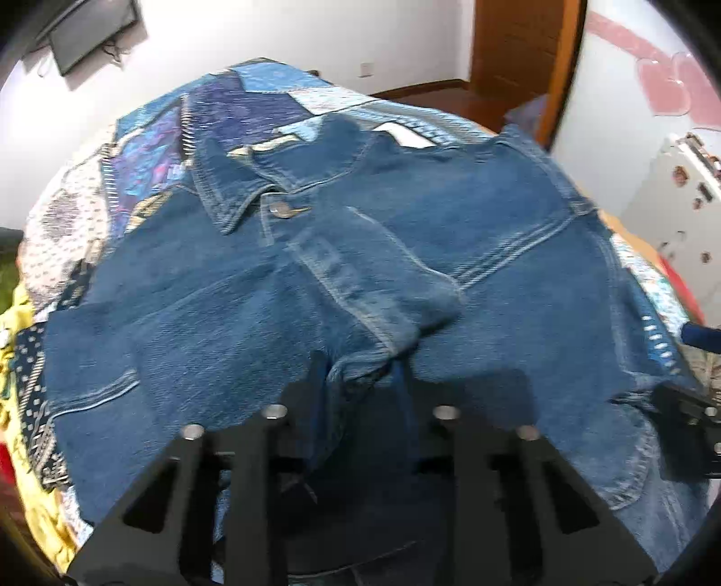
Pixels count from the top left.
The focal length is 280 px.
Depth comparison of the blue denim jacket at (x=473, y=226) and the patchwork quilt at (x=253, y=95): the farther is the patchwork quilt.
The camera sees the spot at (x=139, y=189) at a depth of 275 millimetres.
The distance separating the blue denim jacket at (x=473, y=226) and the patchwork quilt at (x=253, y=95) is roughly 468 millimetres.
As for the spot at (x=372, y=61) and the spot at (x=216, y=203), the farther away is the spot at (x=372, y=61).
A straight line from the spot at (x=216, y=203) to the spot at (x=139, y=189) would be 235 millimetres long.
